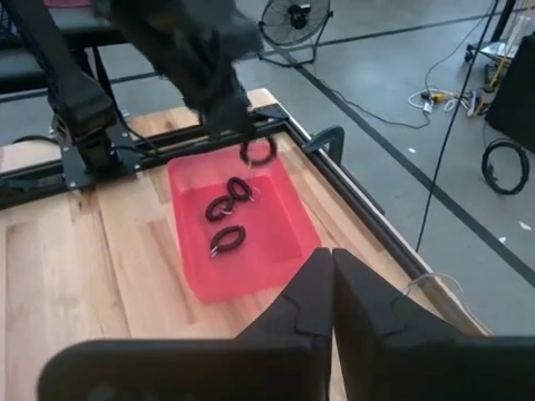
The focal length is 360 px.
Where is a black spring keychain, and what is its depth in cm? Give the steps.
Location: (235, 230)
Endpoints: (210, 246), (244, 232)
Apparent size = √((244 - 210)² + (246 - 232)²) = 37 px
Physical size ≈ 5.7 cm
Distance = focal length · physical size / apparent size = 360 · 5.7 / 37 = 55.5 cm
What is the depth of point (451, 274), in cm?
156.5
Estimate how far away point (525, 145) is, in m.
2.209
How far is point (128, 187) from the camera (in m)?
0.649
